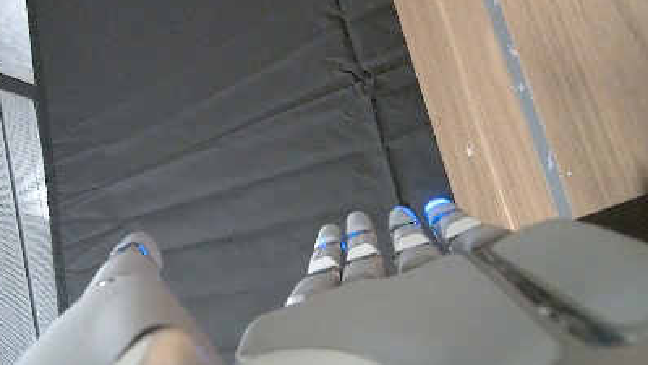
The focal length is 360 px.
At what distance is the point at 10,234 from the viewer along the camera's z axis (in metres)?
1.294

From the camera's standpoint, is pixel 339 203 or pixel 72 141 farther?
pixel 72 141

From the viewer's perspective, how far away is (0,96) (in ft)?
4.576

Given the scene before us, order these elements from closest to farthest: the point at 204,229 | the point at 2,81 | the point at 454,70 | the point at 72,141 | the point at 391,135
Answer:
the point at 454,70 < the point at 391,135 < the point at 204,229 < the point at 72,141 < the point at 2,81

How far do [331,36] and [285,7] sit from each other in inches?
4.36

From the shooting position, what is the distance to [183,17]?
2.443ft

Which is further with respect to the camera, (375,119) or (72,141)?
(72,141)

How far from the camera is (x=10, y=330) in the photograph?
120.3 cm

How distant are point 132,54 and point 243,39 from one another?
28.6cm

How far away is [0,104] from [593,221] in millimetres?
1999

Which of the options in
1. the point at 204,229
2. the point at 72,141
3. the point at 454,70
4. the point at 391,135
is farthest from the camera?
the point at 72,141

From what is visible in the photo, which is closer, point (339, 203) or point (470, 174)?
point (470, 174)

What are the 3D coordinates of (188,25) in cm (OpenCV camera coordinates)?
(-29.5, -31.2, 74.1)

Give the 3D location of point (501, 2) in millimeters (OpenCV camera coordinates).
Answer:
(116, -112, 270)

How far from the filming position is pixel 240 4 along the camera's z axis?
715 mm

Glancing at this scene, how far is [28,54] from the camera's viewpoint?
1.384m

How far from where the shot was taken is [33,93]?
5.145ft

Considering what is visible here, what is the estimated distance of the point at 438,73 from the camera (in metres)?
0.447

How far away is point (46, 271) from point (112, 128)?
1.104 m

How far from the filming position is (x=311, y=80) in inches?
26.29

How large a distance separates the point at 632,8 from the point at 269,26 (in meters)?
0.611

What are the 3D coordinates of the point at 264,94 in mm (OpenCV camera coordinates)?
(-119, -156, 688)

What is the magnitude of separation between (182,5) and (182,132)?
25.9 cm
